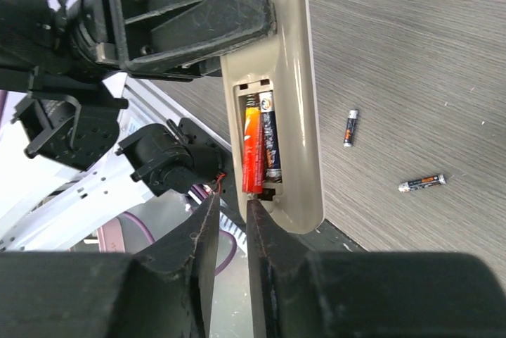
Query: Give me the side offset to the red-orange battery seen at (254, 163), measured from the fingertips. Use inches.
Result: right: 0.4 in
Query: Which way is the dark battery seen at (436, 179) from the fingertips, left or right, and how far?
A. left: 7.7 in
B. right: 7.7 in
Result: B.
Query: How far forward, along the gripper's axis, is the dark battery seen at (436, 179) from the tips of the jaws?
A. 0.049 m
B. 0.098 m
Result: B.
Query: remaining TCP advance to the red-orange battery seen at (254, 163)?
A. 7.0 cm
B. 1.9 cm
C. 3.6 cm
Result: B.
